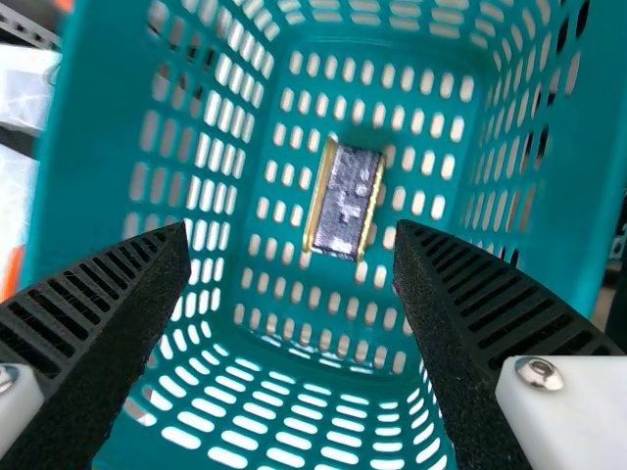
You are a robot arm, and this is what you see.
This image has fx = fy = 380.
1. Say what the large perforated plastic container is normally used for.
holding or carrying items
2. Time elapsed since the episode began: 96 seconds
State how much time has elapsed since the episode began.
96 seconds
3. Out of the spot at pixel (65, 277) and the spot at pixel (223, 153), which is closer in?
the spot at pixel (65, 277)
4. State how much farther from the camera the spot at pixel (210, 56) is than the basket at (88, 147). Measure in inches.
approximately 3.0 in
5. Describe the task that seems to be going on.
picking up or placing a small packet
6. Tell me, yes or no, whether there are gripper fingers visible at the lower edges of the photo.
yes
